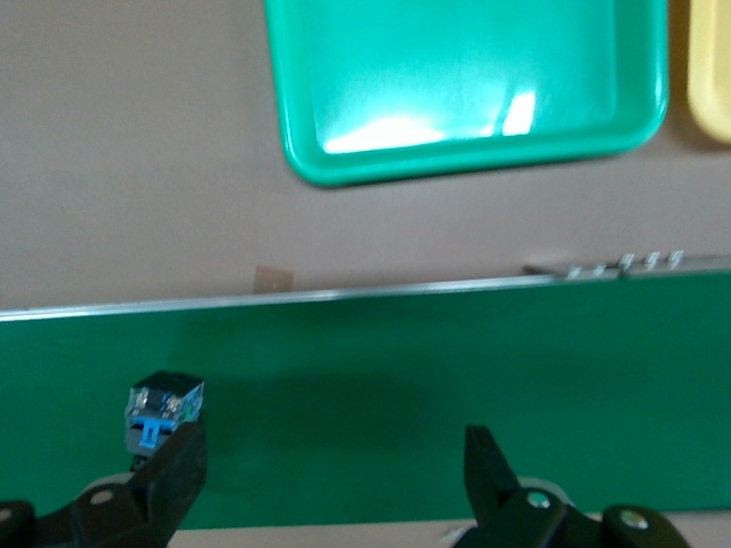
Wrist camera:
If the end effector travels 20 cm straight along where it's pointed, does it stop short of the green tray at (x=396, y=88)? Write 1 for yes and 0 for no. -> 0
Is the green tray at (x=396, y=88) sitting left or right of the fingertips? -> For the green tray at (x=396, y=88), it's right.
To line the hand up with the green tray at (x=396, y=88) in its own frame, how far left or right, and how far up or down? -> You'd move 3.2 cm to the right and 17.4 cm up.
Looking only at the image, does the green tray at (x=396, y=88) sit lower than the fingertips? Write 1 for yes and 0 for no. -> 0.
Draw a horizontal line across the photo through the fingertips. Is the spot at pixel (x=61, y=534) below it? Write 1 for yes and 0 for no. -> 1.
